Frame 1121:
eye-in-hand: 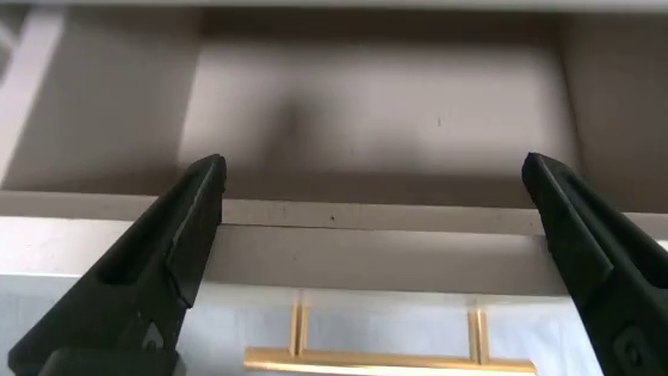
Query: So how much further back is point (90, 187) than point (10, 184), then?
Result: approx. 46 millimetres
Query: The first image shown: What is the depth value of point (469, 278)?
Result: approx. 125 millimetres
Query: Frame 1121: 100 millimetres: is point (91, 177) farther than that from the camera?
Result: yes
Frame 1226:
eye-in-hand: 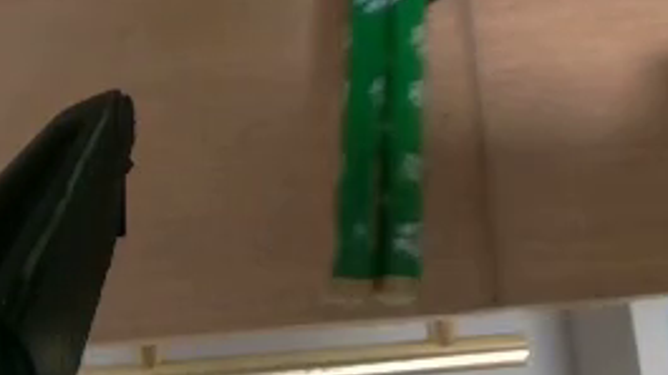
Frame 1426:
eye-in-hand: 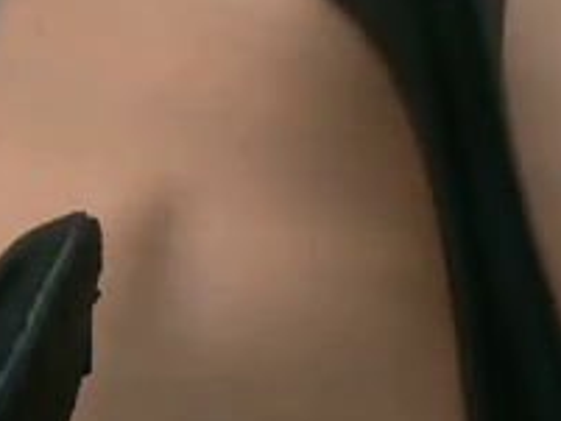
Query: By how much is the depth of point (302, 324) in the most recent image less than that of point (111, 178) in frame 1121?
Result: 54 millimetres
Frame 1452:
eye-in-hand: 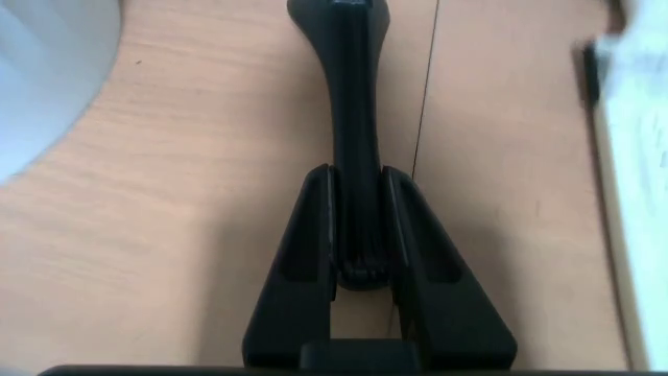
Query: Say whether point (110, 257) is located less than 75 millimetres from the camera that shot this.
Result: no
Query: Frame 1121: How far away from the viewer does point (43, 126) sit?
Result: approx. 180 millimetres
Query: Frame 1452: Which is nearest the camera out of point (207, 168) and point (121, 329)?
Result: point (121, 329)
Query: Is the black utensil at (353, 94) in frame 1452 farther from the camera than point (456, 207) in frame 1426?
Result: no
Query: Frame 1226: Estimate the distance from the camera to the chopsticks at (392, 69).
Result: approx. 155 millimetres
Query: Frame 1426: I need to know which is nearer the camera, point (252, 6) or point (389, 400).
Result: point (389, 400)
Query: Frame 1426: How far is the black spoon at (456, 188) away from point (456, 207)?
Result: approx. 4 millimetres
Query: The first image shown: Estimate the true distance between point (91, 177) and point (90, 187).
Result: approx. 5 millimetres
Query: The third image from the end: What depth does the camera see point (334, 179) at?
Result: approx. 164 millimetres
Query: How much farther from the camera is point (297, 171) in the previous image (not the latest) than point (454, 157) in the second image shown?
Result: 30 millimetres
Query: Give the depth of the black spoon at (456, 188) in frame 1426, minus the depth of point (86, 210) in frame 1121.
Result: 34 millimetres
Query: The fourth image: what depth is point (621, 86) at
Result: approx. 145 millimetres
